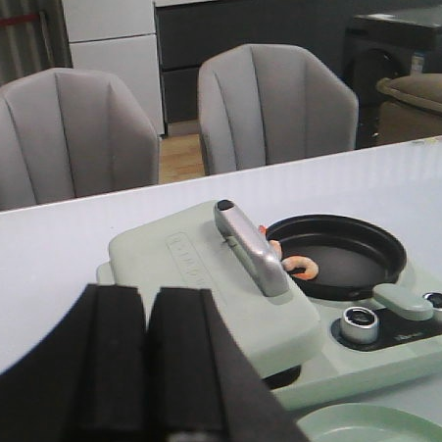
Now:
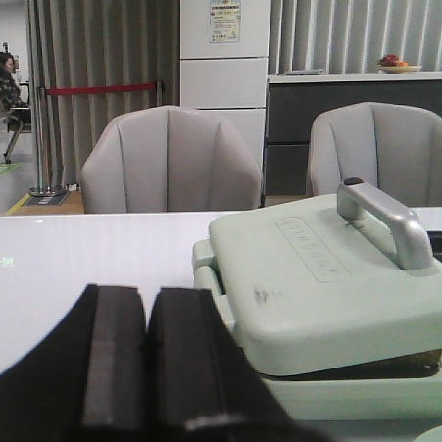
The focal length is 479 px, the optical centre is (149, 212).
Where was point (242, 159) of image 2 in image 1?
[136, 119]
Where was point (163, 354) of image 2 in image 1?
on the gripper
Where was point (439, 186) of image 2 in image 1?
[314, 120]
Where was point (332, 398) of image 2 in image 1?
hidden
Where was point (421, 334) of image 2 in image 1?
[280, 357]
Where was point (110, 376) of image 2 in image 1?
on the gripper
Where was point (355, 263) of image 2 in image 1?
[230, 290]
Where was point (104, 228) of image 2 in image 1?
[10, 231]
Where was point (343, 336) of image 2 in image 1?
hidden
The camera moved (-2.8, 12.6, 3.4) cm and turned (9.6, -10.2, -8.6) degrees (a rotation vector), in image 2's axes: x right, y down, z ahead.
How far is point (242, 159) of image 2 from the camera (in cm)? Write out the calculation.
Match in image 1: (136, 119)
Lens distortion: small
With the camera's turn undone = (136, 119) rotated by (-9.6, 10.2, 8.6) degrees = (229, 205)
Disparity in y = 205 - 159 = 46 px
Pixels from centre = 205 - 212 = -7 px
Depth = (focal length × move down - pixels from centre × move ahead) / disparity = (479 × 12.6 - (-7) × 3.4) / 46 = (6035.4 - (-23.8)) / 46 = 6059.2 / 46 = 131.7 cm
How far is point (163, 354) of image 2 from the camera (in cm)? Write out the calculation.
Match in image 1: it moves with the camera, so can't triangulate
Depth ≈ 8.7 cm
